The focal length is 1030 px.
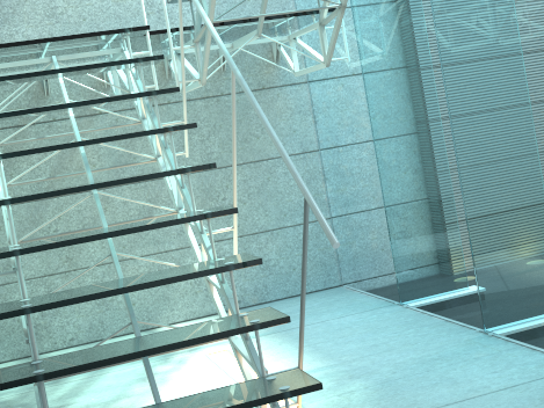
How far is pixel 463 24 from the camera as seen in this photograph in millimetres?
3898

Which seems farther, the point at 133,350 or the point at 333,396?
the point at 333,396

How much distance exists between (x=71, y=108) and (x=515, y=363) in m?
1.98

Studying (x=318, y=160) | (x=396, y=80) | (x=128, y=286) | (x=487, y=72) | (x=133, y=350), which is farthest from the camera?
(x=318, y=160)

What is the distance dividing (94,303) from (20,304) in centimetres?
246

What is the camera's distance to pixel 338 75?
543 centimetres

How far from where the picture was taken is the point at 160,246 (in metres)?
5.79

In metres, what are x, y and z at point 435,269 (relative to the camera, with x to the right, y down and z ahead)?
(0.74, 0.30, 4.63)

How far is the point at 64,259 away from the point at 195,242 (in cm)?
193

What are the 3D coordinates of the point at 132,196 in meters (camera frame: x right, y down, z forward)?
(-0.76, -0.05, 5.74)

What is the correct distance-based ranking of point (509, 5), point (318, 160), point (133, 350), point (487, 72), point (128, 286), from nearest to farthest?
1. point (133, 350)
2. point (128, 286)
3. point (509, 5)
4. point (487, 72)
5. point (318, 160)

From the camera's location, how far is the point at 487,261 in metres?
4.09

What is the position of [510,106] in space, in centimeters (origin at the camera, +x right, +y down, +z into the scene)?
(86, -35, 365)

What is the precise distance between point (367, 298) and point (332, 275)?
55 cm

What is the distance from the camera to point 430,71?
4.27m

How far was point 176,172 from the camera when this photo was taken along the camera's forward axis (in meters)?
3.73

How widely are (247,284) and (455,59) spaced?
2.33 m

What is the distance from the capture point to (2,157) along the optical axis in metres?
3.81

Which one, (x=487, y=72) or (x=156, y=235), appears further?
(x=156, y=235)

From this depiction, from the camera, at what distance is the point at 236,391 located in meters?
2.99

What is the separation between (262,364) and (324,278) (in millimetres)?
2912

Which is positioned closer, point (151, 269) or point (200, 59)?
point (200, 59)

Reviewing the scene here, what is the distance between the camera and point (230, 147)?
231 inches
